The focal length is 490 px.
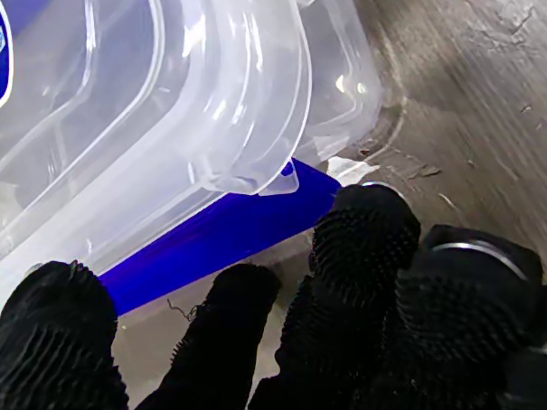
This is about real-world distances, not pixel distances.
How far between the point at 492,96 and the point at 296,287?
0.260ft

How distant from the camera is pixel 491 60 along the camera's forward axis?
4.62 inches

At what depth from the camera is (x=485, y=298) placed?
68 mm

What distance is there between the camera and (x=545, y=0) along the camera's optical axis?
0.357 ft

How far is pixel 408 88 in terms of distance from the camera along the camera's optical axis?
13.0 centimetres

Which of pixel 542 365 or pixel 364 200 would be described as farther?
pixel 364 200

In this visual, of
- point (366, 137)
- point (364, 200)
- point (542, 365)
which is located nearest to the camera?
point (542, 365)

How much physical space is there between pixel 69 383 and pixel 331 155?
0.090 m

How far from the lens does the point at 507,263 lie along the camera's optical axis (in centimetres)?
7.3

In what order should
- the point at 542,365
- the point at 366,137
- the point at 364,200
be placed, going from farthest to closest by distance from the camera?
the point at 366,137, the point at 364,200, the point at 542,365

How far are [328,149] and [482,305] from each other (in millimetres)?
76

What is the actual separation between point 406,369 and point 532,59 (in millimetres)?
78

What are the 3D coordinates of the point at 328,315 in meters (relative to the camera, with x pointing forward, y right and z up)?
(0.098, 0.011, -0.021)

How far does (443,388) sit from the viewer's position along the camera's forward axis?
0.075 metres

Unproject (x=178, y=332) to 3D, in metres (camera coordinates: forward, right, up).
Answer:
(0.191, -0.036, -0.049)

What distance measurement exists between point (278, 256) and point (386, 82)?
0.063 m

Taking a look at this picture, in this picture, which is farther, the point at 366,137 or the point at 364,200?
the point at 366,137

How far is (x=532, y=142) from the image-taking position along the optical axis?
0.113 metres

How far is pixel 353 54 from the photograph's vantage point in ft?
0.418

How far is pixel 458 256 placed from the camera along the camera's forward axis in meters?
0.073

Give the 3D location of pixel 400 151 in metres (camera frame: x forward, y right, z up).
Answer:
(0.133, 0.034, 0.015)

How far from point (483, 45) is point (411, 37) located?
0.019 m
